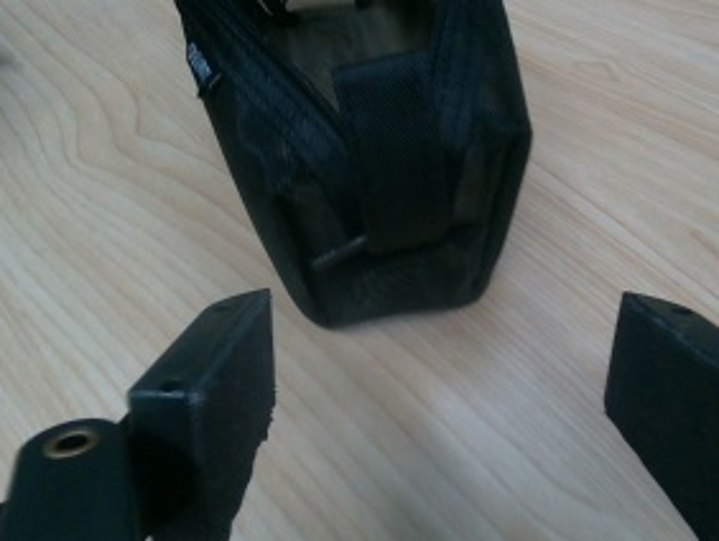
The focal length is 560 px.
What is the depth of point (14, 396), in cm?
16.2
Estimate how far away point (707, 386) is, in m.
0.074
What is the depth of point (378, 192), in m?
0.121
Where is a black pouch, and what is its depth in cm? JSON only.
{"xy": [363, 93], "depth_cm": 10.6}
